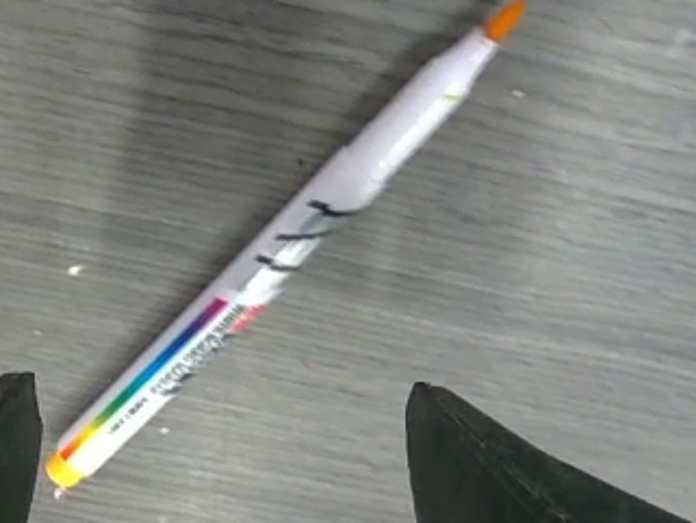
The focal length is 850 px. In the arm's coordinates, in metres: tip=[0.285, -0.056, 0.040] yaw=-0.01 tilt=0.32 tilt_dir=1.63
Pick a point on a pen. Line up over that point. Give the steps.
Pen: pixel (358, 170)
Where the gripper would land: (223, 339)
Error right in the picture ≈ 0.023 m
Error up in the picture ≈ 0.034 m
Picture right, in the arm's axes = (cos(yaw), sin(yaw)) = (cos(-0.01), sin(-0.01)) = (1.000, -0.010)
Picture up, in the arm's axes = (-sin(yaw), cos(yaw)) = (0.010, 1.000)
Move = error right × picture right + error up × picture up = 0.023 × (1.000, -0.010) + 0.034 × (0.010, 1.000) = (0.023, 0.034) m
Target = tip + move = (0.285, -0.056) + (0.023, 0.034) = (0.308, -0.022) m
Distance to move = √(0.023² + 0.034²) = 0.041 m
Already lined up (within 0.02 m)? 0.041 ≥ 0.02, so no
